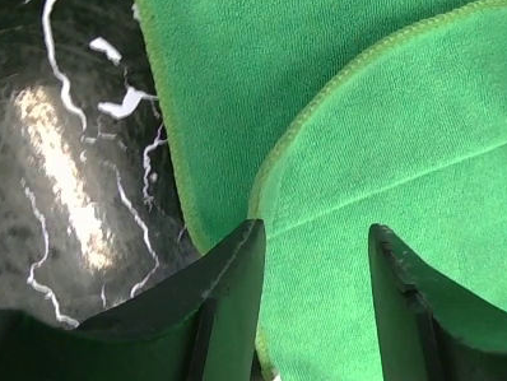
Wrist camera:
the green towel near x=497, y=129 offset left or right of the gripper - 8.2 centimeters to the right.
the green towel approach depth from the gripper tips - 8.3 centimeters.
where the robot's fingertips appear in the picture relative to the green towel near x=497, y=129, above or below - Below.
